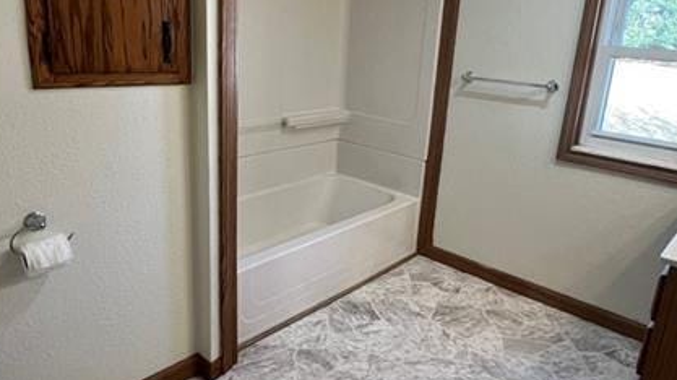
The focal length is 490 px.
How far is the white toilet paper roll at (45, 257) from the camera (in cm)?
137.8
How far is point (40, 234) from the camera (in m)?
1.406
